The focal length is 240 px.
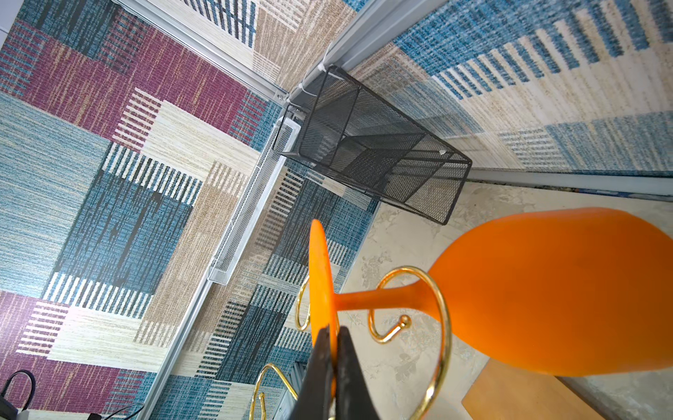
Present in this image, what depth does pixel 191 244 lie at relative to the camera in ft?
2.199

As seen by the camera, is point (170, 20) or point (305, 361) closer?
point (170, 20)

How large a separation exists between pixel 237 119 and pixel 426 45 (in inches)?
20.92

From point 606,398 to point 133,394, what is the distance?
1.018 metres

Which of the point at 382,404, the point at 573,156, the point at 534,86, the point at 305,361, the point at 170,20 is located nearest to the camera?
the point at 534,86

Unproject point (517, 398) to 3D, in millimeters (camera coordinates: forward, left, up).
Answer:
(306, -240, -232)

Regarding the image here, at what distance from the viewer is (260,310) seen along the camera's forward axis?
778mm

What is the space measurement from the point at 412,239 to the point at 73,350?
0.909 m

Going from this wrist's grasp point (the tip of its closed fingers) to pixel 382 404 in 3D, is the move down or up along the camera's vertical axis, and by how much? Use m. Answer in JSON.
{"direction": "down", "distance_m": 0.335}

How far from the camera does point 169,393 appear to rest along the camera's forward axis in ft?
2.347

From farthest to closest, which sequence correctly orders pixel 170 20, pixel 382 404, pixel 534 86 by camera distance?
pixel 170 20, pixel 382 404, pixel 534 86

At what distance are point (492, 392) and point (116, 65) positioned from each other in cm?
94.1

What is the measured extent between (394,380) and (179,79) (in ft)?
2.724

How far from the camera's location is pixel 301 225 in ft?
2.559

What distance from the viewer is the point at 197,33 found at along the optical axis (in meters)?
0.565

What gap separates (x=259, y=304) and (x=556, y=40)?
84.1 centimetres

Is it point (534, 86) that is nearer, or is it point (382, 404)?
point (534, 86)

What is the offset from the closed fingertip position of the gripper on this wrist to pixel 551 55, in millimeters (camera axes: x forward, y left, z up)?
(145, -223, 195)

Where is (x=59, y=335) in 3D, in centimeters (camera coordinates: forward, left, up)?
(59.2, 68.6, -30.0)

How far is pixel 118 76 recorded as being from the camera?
55.5cm

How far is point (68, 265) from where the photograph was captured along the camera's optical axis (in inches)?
22.72

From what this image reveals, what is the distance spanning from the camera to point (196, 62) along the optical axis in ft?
1.993

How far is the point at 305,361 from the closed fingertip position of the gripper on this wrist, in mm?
920

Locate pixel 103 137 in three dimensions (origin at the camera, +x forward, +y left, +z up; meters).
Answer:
(0.563, 0.546, 0.157)

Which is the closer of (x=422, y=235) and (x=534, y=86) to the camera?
(x=534, y=86)

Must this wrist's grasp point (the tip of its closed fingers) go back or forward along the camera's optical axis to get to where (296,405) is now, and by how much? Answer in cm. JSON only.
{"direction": "back", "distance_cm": 3.4}

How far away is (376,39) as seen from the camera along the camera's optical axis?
0.230 meters
